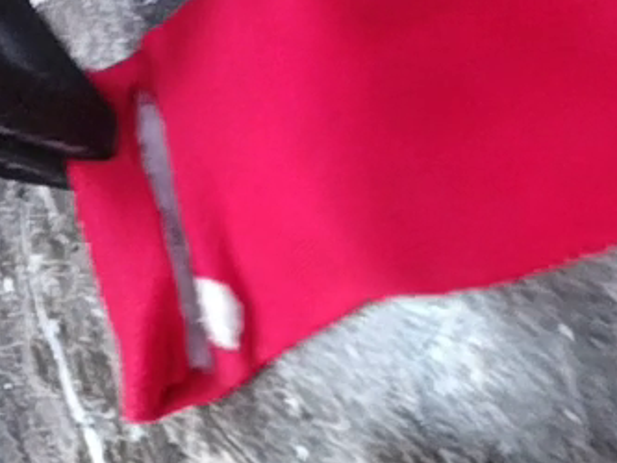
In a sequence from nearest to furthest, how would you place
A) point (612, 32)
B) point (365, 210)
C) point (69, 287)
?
point (612, 32)
point (365, 210)
point (69, 287)

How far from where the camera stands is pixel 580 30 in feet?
0.26

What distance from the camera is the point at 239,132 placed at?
0.11 m

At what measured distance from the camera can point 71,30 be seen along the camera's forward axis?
6.56 inches

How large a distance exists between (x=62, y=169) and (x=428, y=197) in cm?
7.3

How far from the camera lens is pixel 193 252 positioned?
11.9 cm

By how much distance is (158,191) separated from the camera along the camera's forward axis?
4.87 inches

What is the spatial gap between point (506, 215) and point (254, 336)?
0.05 m

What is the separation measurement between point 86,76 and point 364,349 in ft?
0.26

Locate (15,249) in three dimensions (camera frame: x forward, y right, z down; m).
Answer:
(0.184, -0.091, 0.004)

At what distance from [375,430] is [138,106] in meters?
0.08

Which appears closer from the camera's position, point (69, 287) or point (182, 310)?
point (182, 310)

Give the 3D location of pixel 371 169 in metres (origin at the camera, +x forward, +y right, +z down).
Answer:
(0.095, 0.009, -0.009)

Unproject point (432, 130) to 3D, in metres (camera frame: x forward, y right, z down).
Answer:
(0.091, 0.018, -0.015)

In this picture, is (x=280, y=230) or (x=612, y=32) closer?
(x=612, y=32)

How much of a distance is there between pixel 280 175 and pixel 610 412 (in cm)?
6.3

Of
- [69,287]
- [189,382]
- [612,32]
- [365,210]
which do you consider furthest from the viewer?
[69,287]

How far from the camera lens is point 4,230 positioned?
0.19 meters

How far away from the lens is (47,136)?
11.0cm

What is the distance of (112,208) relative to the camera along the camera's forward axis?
122 mm

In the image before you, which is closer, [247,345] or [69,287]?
[247,345]

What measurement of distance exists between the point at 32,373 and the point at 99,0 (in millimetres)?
111

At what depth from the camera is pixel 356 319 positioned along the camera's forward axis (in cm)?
10.4
